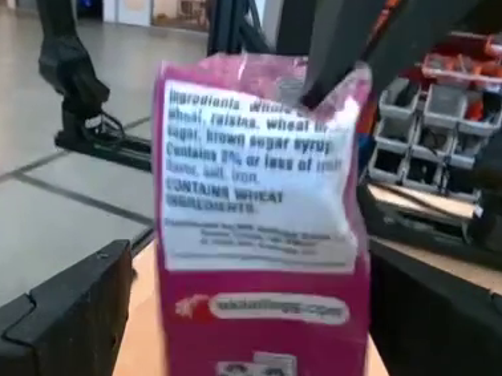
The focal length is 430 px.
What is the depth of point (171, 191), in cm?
7.6
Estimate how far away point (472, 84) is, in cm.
178.9
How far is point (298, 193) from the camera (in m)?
0.073
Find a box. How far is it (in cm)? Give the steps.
Pixel: (262, 229)
Edge pixels: (157, 237), (364, 237)
Apparent size = 364 - 157 = 207 px
Physical size ≈ 3.7 cm
Depth = focal length * physical size / apparent size = 430 * 3.7 / 207 = 7.7 cm
